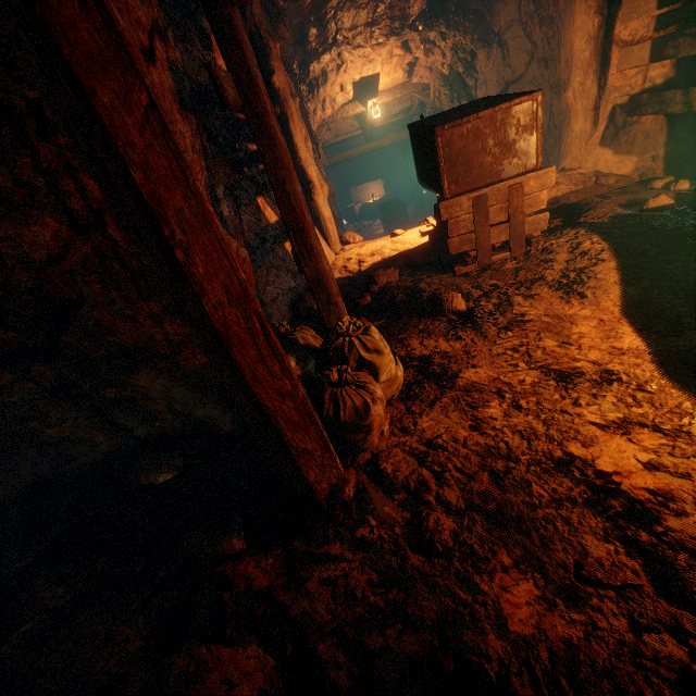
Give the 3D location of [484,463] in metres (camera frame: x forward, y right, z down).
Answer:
(2.02, 0.79, 0.67)

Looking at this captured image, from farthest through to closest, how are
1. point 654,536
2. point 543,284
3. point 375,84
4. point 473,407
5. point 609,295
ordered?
point 375,84 → point 543,284 → point 609,295 → point 473,407 → point 654,536

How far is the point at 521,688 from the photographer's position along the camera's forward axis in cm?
123

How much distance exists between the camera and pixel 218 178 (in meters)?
3.45

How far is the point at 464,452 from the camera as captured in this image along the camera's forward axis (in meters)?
2.14

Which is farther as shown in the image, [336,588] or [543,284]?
[543,284]

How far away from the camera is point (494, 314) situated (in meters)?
3.14

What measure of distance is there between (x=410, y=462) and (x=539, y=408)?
0.93 metres

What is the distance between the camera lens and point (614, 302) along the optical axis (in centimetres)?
285

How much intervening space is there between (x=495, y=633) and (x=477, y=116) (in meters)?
3.91

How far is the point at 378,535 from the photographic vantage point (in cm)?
185

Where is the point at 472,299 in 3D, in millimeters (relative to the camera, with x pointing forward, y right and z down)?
(3412, 1221, -474)

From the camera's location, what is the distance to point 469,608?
1.48 meters

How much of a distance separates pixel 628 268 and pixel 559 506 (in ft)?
8.13

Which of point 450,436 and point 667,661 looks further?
point 450,436

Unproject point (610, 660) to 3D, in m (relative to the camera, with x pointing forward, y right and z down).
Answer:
(1.21, 0.91, 1.08)

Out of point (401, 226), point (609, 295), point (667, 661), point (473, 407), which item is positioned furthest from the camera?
point (401, 226)

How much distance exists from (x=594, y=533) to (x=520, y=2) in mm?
8950

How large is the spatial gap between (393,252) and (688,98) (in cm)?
361

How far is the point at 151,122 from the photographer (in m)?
1.10

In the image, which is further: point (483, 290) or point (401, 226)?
point (401, 226)

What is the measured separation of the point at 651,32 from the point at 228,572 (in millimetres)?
6733

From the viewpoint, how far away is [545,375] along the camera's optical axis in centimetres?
248
